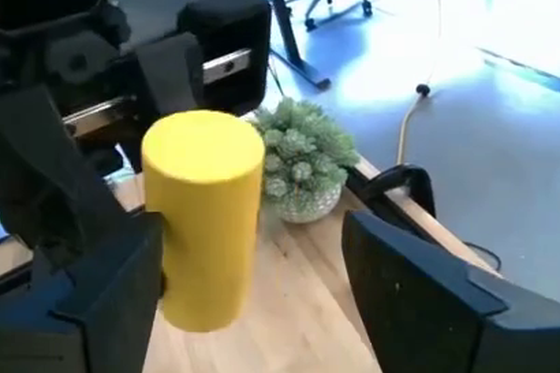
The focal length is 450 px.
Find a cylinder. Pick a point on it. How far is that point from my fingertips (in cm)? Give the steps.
Where the fingertips would meet: pixel (259, 229), depth ≈ 10.9 cm
Cylinder: pixel (202, 220), depth ≈ 10.8 cm
Forward = object depth − fingertip depth = 10.8 − 10.9 = -0.1 cm
Right of the fingertips ≈ -1.4 cm
Down from the fingertips ≈ -0.2 cm
Total distance = √(forward² + right² + down²) = √((-0.1)² + (-1.4)² + (-0.2)²) = 1.4 cm
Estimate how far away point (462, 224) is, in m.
1.506
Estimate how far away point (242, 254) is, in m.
0.120
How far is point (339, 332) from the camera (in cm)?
42.3
